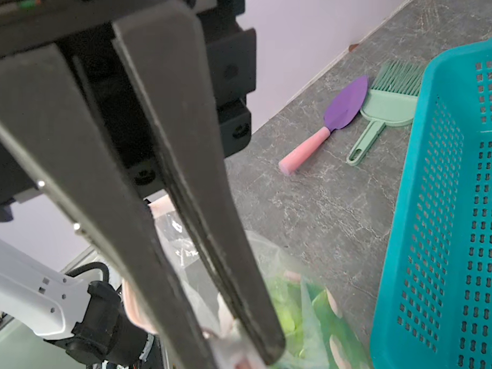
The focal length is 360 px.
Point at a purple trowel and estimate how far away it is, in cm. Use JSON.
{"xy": [346, 104], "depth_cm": 61.2}
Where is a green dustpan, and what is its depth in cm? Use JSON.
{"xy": [389, 109], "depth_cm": 55.6}
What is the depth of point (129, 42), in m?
0.08
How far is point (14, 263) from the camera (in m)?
0.40
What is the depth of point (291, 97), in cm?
75.5
